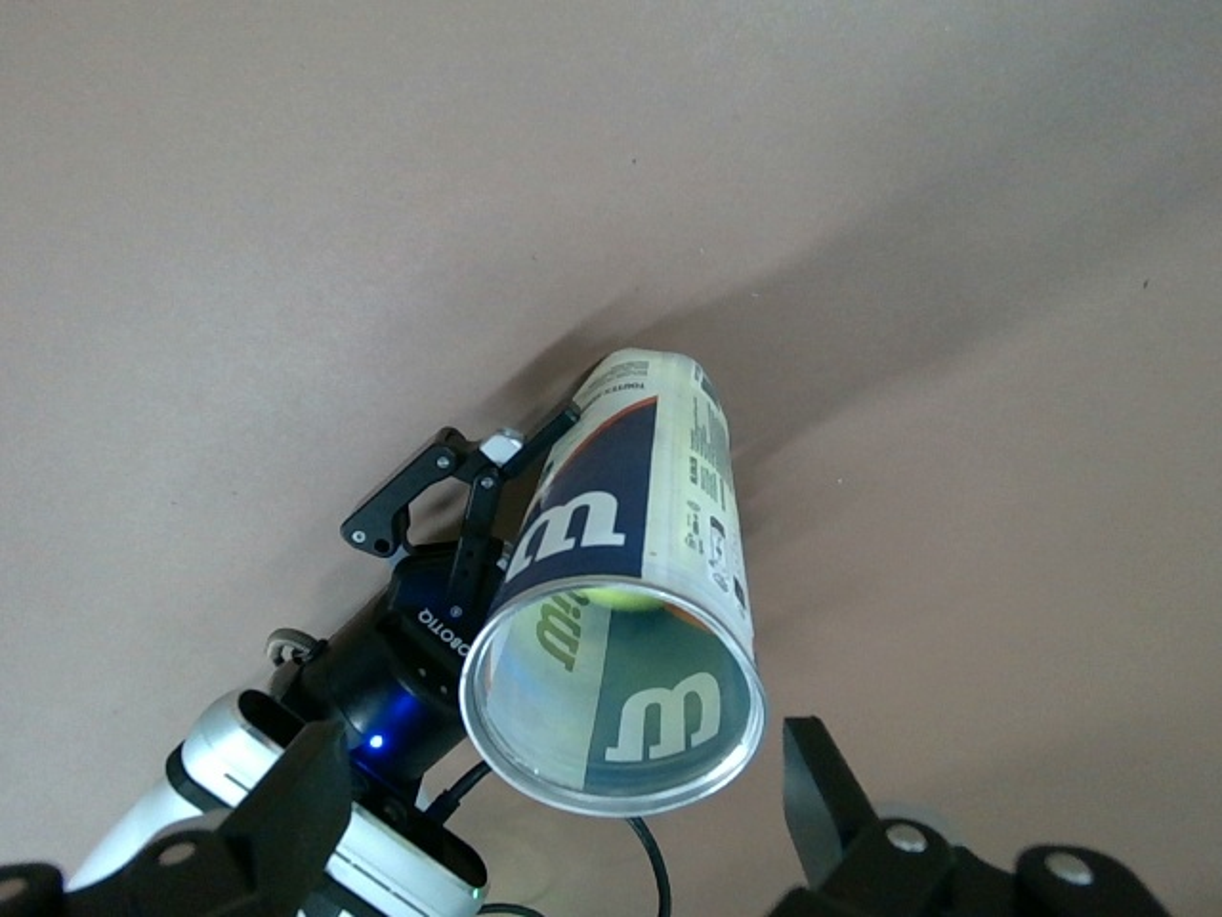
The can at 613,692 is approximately 7.4 cm in width.
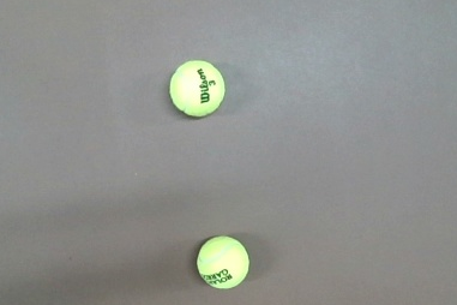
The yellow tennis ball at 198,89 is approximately 6.7 cm in width.
